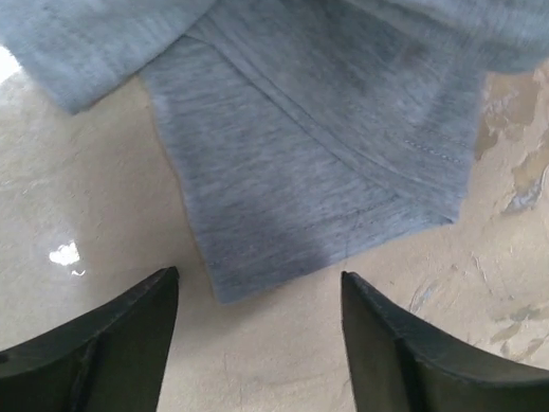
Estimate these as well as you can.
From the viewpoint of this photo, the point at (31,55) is 114 millimetres away.
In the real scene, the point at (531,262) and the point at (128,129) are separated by 195 millimetres, point to point.
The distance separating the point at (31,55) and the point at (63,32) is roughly 13 millimetres.
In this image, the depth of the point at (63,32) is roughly 109 millimetres.
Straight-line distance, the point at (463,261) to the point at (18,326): 183 millimetres.
